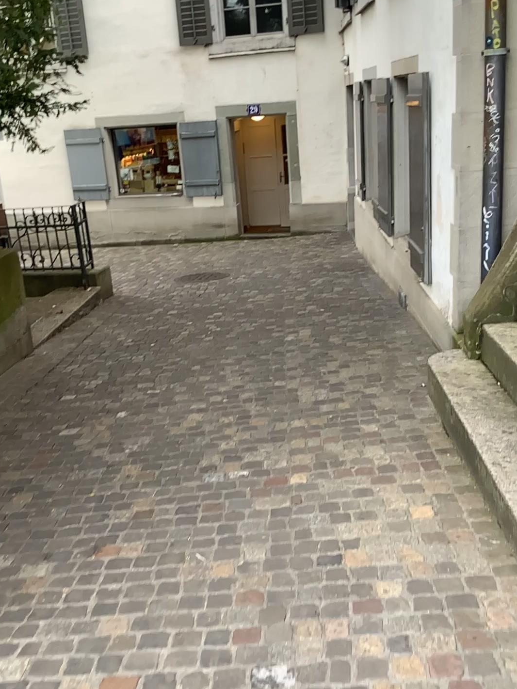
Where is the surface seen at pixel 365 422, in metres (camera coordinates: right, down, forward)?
(0.57, 0.41, 4.14)

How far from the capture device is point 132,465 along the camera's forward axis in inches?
153

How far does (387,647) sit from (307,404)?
230cm

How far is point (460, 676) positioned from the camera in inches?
84.5

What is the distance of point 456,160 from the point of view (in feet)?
14.9

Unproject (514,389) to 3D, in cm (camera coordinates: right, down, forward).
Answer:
(121, 21, 366)

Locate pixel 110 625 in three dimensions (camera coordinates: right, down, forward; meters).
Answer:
(-0.49, 0.93, 2.57)

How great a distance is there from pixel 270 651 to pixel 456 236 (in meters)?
2.99

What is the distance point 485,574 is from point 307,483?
1.02 meters

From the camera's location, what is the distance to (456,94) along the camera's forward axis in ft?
14.6

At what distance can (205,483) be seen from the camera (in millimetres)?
3590

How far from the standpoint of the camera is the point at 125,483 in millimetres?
3677

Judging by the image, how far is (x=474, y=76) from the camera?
4.29 m

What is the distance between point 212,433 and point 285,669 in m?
2.05

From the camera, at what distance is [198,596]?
2.68 metres

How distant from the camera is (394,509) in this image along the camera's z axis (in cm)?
313
